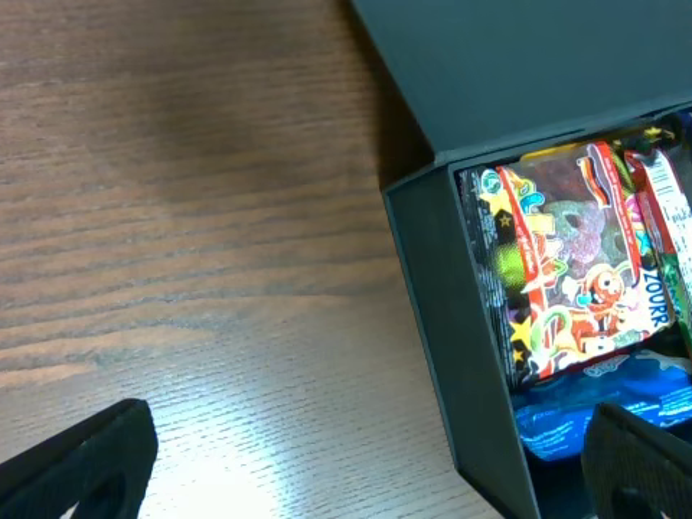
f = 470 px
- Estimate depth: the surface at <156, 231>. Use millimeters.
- 247mm
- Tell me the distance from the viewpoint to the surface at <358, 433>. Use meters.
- 0.272m
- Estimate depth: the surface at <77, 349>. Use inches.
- 9.4in
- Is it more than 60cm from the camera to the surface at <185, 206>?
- no
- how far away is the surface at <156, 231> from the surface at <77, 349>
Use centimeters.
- 7.0cm
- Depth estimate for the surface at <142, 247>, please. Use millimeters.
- 246mm
